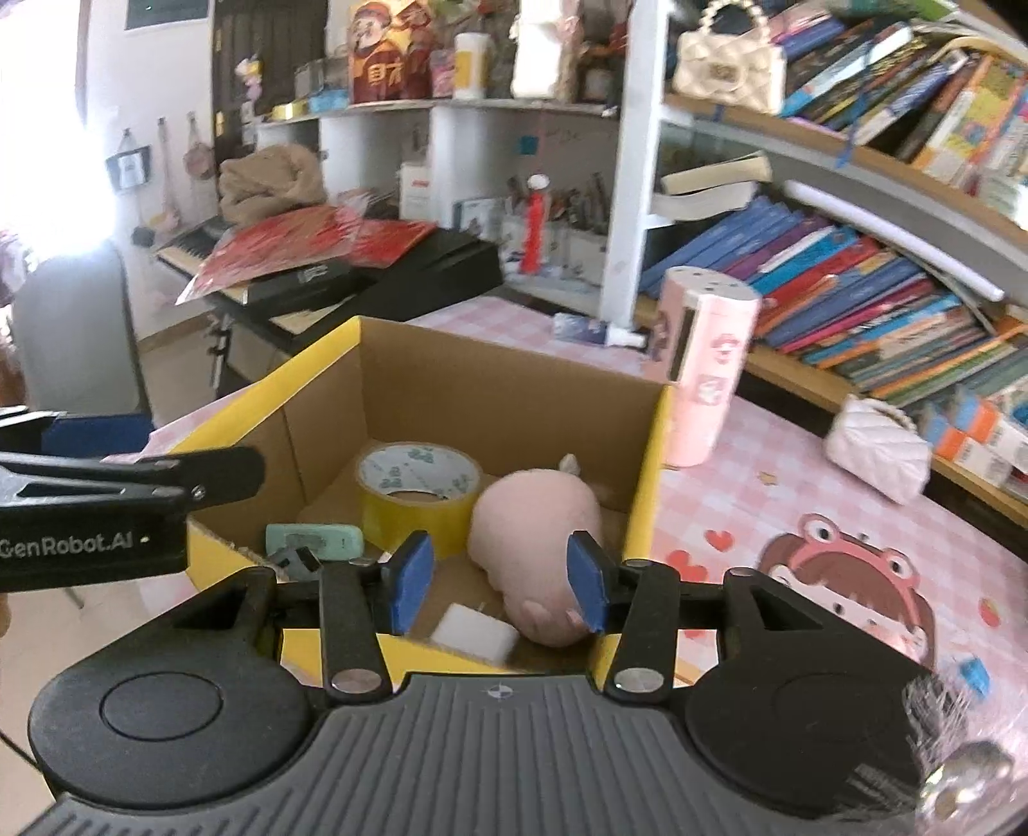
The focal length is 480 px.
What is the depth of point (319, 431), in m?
0.34
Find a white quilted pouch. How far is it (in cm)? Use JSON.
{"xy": [872, 439], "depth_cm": 37.3}
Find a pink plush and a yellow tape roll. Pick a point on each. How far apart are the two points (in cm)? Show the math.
Pink plush: at (526, 515), depth ≈ 25.8 cm
Yellow tape roll: at (412, 486), depth ≈ 36.0 cm
Gap in the image plane ≈ 8.1 cm
Depth gap = 36.0 - 25.8 = 10.2 cm
Straight-line distance = √(gap in the image plane² + depth gap²) = √(8.1² + 10.2²) = 13.0 cm
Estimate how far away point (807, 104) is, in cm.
36.1
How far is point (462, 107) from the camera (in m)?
0.72
